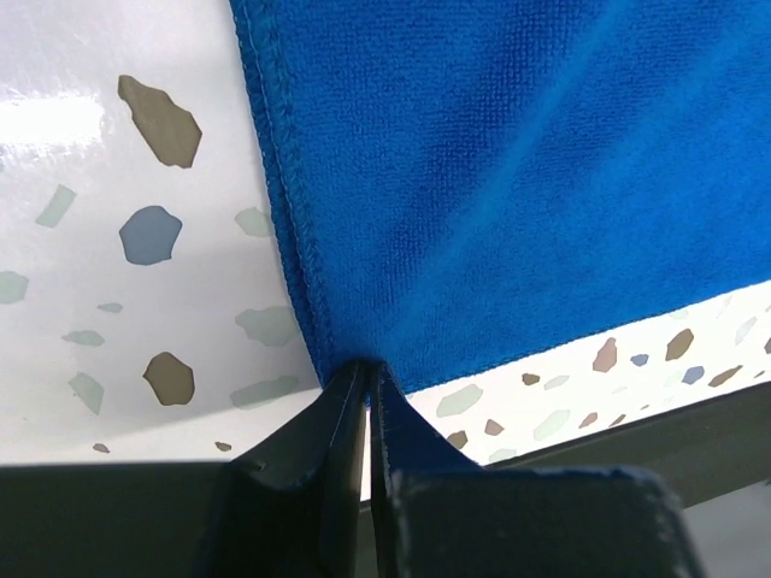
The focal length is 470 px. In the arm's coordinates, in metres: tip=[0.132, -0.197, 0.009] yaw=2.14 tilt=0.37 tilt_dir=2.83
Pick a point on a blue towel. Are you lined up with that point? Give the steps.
Blue towel: at (510, 180)
Where the gripper would land: (367, 370)
Error right in the image ≈ 0.039 m
Error up in the image ≈ 0.059 m
Image right, in the arm's axes = (cos(yaw), sin(yaw)) = (cos(2.14), sin(2.14)) = (-0.539, 0.842)
Image up, in the arm's axes = (-sin(yaw), cos(yaw)) = (-0.842, -0.539)
Move = error right · image right + error up · image up = 0.039 · (-0.539, 0.842) + 0.059 · (-0.842, -0.539) = (-0.071, 0.001) m
Goal = tip + move = (0.132, -0.197) + (-0.071, 0.001) = (0.061, -0.196) m
Distance to move = √((-0.071)² + 0.001²) = 0.071 m
Lined up (within 0.02 m)? 0.071 ≥ 0.02, so no
